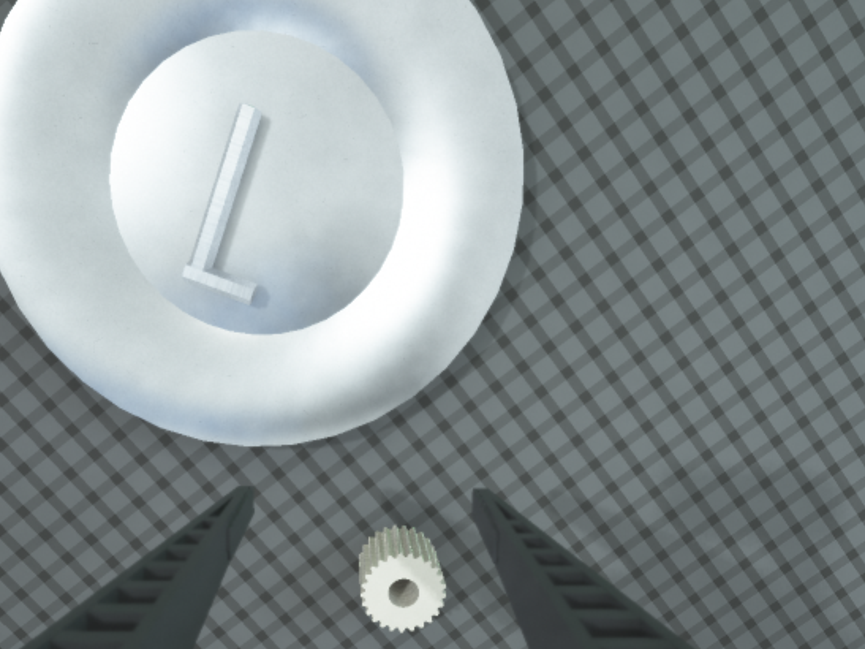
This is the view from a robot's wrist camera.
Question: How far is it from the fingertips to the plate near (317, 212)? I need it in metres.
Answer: approximately 0.105 metres

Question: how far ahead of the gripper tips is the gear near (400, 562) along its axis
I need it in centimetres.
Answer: approximately 4.7 centimetres

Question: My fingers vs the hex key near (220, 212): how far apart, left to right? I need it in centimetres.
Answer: 5.0 centimetres to the left

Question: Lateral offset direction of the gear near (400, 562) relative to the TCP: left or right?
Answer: right

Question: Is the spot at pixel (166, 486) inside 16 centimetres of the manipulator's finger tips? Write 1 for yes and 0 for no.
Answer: 1

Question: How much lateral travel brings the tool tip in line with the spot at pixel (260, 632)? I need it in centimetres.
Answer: 4.4 centimetres to the left

